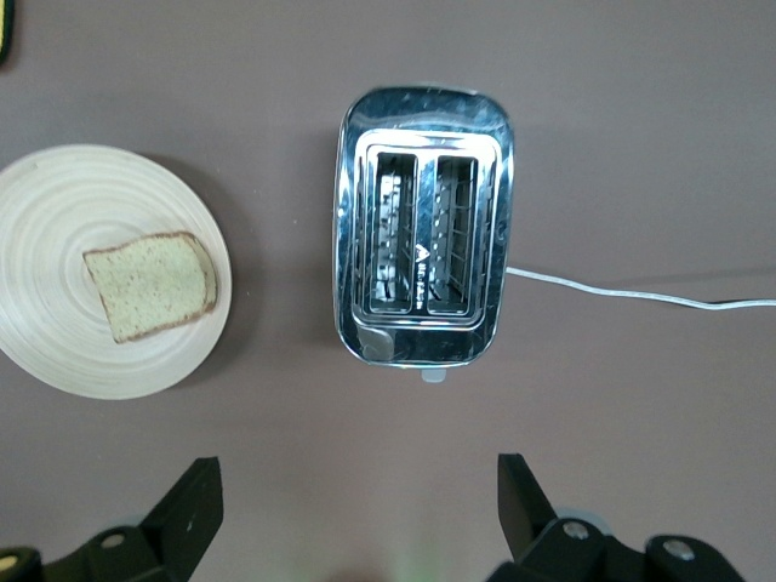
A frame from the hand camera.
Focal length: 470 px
Q: The toaster near (424, 157) width, in inches?
A: Approximately 6.0 inches.
Q: Tell me the distance from the viewpoint to the plate near (70, 199). In inches, please.
A: 21.3 inches from the camera.
Q: What is the real-world size of the toaster near (424, 157) at its longest, in inches?
A: It's about 9.6 inches long.
